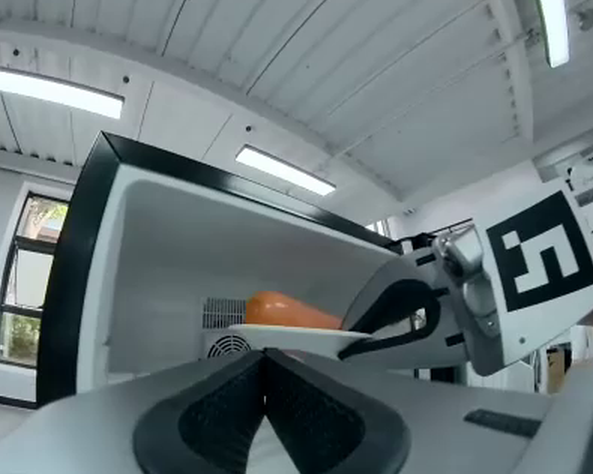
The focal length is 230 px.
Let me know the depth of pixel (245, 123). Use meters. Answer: 1.946m
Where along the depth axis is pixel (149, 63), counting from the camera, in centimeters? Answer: 108.4cm
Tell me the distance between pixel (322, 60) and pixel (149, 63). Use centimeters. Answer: 121.6cm
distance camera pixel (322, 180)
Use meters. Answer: 2.348m
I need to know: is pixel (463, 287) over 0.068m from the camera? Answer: yes
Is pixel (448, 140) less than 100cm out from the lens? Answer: no
